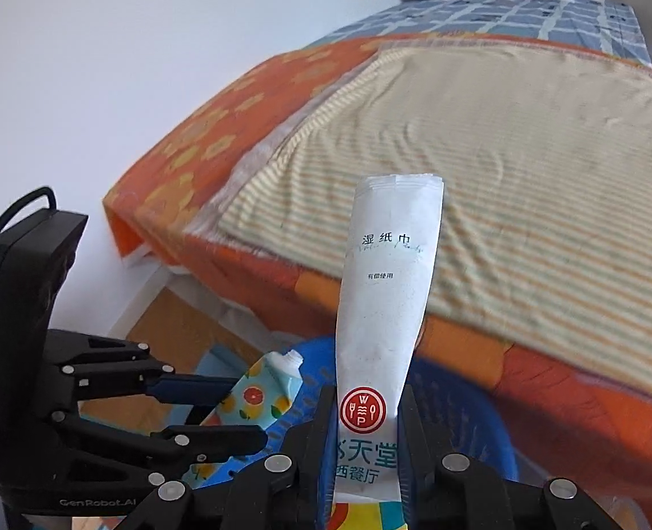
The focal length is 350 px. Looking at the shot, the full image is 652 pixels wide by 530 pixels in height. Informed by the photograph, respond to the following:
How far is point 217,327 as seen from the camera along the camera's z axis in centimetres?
73.4

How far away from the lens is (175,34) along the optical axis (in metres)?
0.728

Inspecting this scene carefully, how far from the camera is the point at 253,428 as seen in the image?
16.4 centimetres

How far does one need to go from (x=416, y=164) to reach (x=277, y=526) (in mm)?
291

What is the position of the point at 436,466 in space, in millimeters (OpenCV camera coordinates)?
(26, 48, 71)

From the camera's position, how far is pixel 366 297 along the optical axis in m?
0.119

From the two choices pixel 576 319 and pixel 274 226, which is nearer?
pixel 576 319

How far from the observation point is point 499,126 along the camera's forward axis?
0.976 ft

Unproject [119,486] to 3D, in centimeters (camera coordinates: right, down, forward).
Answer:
(-8.2, 8.0, 9.7)

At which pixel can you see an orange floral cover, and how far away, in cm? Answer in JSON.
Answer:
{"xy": [237, 126], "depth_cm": 58.0}

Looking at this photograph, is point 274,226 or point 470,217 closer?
point 470,217

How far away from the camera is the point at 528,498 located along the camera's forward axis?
0.056 meters

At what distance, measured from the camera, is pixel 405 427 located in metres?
0.088

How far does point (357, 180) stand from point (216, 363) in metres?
0.485

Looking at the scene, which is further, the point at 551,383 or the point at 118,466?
the point at 551,383

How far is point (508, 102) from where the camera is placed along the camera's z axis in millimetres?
320

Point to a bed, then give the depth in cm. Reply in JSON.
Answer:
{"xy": [573, 166], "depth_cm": 23.5}

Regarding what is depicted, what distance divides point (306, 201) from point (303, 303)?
0.331ft

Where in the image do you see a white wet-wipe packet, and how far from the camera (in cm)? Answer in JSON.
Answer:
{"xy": [385, 298], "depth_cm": 11.7}

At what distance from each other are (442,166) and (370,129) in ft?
0.369
